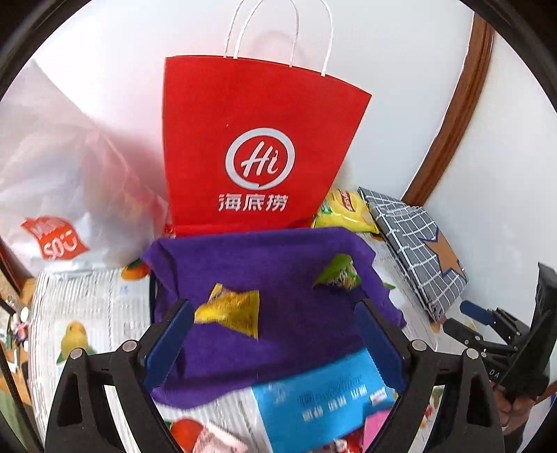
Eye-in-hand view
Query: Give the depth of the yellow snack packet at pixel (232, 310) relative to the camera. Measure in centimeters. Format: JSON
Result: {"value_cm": 22.3}
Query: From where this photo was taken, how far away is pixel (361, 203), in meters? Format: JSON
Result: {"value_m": 0.454}
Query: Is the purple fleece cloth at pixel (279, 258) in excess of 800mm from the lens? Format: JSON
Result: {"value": false}
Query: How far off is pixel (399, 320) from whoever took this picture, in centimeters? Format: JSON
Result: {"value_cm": 27.4}
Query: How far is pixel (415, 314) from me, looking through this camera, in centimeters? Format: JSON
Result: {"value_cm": 32.8}
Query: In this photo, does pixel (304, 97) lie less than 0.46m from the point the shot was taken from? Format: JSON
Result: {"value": true}
